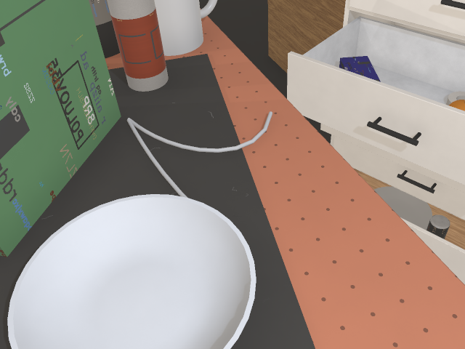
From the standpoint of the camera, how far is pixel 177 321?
0.269 meters

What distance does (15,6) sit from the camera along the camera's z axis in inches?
11.35

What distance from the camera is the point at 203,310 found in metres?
0.273

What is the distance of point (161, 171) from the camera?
36.9cm

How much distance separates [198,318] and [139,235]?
0.075m

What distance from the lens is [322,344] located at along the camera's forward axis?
260mm

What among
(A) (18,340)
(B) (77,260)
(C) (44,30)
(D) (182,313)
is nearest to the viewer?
(A) (18,340)

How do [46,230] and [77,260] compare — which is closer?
[77,260]

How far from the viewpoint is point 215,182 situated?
360 millimetres

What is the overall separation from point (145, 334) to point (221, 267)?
6.0 cm

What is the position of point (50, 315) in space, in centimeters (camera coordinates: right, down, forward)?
(-10.8, 8.4, 26.8)

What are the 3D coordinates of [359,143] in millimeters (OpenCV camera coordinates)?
(345, -84, 1237)

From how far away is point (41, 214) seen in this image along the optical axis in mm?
345

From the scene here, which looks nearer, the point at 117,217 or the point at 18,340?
the point at 18,340

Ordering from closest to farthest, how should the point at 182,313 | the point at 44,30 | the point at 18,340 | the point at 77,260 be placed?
the point at 18,340
the point at 182,313
the point at 77,260
the point at 44,30

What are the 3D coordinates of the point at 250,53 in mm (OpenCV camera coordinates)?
(93, -632, 2374)

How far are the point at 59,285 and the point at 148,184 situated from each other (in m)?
0.109

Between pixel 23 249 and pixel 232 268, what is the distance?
0.155 m

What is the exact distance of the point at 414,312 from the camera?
27.0 cm

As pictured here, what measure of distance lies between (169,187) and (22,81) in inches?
5.09

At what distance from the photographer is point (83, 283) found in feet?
0.954

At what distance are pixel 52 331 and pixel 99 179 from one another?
0.457 ft
